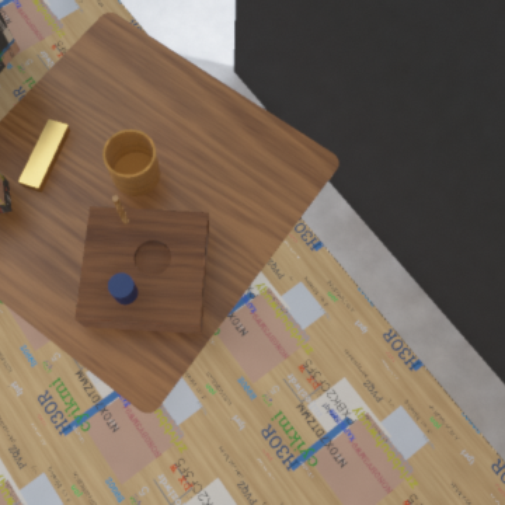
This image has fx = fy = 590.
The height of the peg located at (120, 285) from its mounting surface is 3.0cm.
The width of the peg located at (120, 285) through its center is 2.4cm.
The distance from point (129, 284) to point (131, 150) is 18.0cm.
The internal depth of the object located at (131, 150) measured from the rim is 4.6cm.
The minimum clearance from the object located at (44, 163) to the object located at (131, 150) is 6.3cm.
